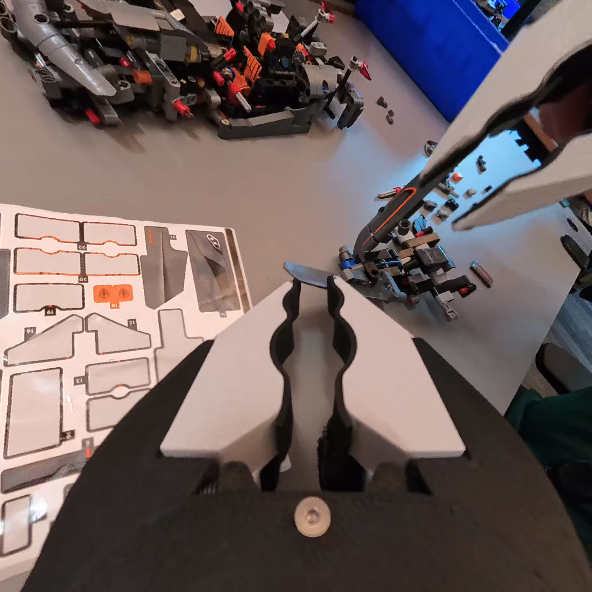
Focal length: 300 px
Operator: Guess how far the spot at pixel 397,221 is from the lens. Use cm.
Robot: 16
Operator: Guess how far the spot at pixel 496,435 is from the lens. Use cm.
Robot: 6
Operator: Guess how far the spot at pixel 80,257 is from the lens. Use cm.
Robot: 16
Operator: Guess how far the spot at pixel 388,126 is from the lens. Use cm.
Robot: 40
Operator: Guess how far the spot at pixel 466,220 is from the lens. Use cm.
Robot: 13
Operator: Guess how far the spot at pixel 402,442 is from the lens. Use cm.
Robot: 6
